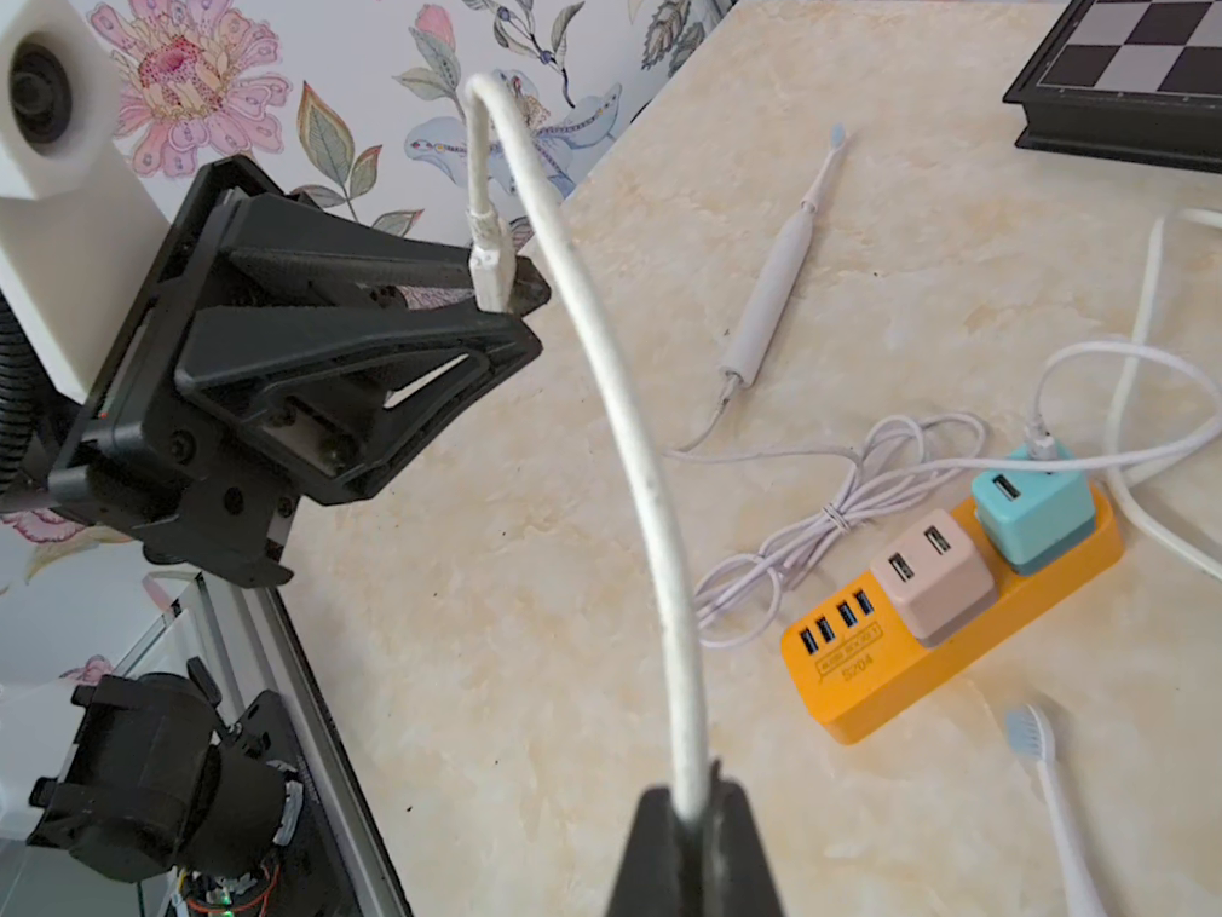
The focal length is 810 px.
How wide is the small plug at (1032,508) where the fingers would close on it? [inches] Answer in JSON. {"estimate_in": 1.9}
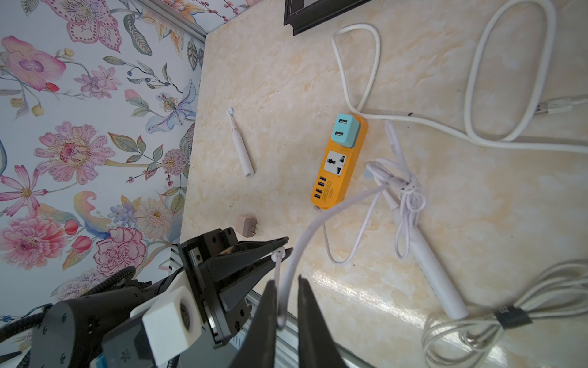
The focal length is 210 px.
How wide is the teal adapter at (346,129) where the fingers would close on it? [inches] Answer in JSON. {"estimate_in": 1.5}
